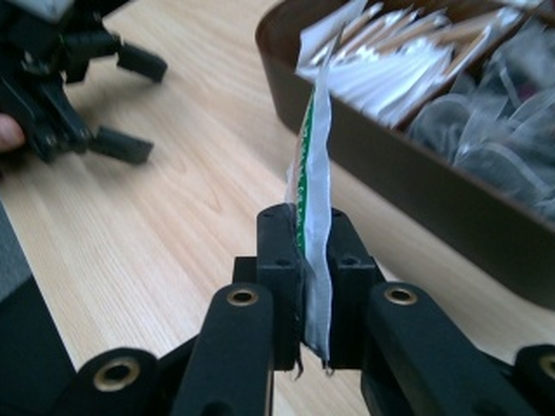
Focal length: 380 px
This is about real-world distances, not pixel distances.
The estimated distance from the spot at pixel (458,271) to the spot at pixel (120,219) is 22.0 centimetres.
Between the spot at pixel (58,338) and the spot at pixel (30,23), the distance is 23.6 centimetres.
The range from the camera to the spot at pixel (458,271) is 20.2 centimetres.
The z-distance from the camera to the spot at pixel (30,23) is 23.2 centimetres.
